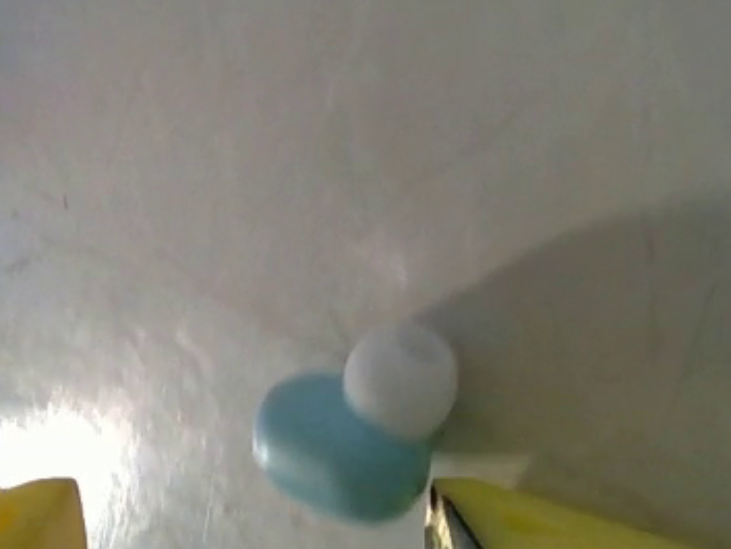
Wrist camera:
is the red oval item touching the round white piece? Yes, but it's light blue, not red.
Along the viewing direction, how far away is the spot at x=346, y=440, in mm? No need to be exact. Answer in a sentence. The spot at x=346, y=440 lies at roughly 90 millimetres from the camera.
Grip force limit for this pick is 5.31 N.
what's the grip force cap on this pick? The grip force limit is 5.31 N.
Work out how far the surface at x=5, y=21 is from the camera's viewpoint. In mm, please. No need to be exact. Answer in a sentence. From where the picture was taken, the surface at x=5, y=21 is about 126 millimetres away.
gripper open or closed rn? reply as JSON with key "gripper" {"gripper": "open"}
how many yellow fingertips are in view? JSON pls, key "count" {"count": 2}
